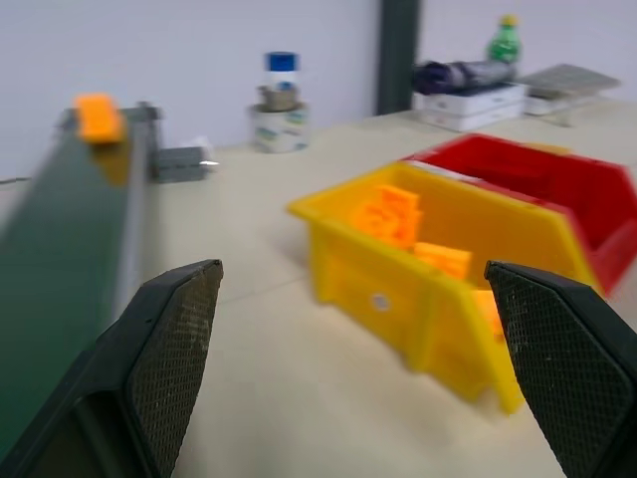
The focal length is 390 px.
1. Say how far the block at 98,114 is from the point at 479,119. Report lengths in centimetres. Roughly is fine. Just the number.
56
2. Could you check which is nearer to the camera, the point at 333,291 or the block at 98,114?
point at 333,291
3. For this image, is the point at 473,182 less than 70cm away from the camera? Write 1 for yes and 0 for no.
1
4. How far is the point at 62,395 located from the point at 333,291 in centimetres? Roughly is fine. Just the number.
23
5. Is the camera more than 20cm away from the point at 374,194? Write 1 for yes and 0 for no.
1
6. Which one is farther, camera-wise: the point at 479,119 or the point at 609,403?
point at 479,119
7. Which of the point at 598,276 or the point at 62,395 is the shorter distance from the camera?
point at 62,395
